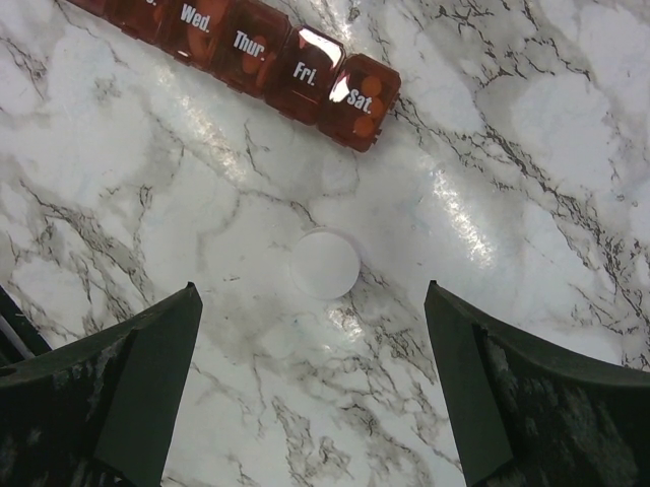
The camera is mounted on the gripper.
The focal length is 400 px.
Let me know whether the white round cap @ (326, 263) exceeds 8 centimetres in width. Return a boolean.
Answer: false
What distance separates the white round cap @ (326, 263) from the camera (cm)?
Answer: about 21.8 centimetres
